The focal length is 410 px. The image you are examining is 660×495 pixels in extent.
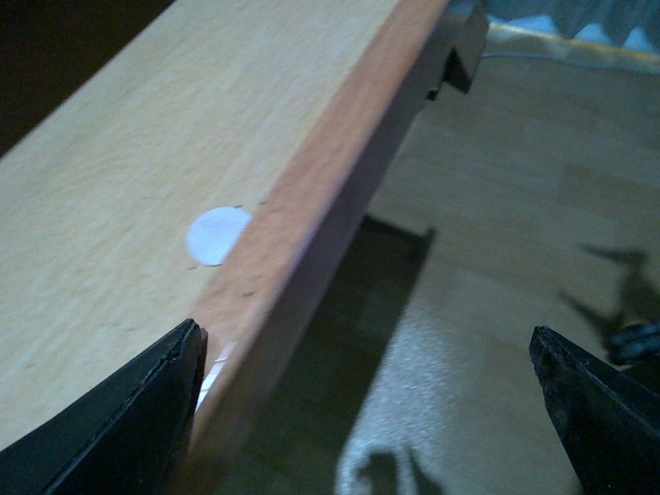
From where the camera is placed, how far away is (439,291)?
2.826 feet

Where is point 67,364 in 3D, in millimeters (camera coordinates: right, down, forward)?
(-80, 34, 124)

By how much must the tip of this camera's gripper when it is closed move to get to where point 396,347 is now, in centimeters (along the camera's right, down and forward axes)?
(12.4, 16.4, 71.2)

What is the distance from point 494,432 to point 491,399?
57 mm

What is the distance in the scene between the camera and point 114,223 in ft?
0.508

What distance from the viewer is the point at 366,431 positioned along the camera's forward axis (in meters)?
0.747

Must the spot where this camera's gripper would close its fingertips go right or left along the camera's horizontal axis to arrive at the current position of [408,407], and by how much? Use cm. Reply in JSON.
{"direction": "right", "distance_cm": 13.8}

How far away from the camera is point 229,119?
0.182 m

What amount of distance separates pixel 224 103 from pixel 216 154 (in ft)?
0.106

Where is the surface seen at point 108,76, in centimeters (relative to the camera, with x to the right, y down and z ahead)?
(-11.1, -8.9, 20.6)

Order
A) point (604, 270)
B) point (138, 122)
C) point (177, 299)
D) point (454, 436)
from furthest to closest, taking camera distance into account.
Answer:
1. point (604, 270)
2. point (454, 436)
3. point (138, 122)
4. point (177, 299)

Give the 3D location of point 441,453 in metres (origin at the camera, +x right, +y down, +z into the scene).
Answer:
(0.198, 0.352, 0.721)

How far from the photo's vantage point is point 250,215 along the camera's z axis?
151 mm

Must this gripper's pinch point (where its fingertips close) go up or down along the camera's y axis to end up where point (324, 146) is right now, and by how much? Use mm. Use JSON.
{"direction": "up", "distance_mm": 56}

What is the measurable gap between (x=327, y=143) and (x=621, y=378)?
0.101 m

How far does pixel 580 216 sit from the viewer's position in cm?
92.1

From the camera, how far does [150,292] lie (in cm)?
13.6

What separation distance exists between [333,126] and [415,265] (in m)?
0.777

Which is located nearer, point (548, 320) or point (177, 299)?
point (177, 299)

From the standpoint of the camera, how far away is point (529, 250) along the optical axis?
89.2 cm

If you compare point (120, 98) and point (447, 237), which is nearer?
point (120, 98)

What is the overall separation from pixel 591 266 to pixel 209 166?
930 millimetres

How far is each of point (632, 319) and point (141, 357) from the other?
98.6 centimetres

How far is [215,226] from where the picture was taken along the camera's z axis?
0.490ft

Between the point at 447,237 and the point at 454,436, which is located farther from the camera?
the point at 447,237

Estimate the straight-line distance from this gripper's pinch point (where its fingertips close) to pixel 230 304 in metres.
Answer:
0.036

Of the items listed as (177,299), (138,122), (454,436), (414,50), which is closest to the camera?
(177,299)
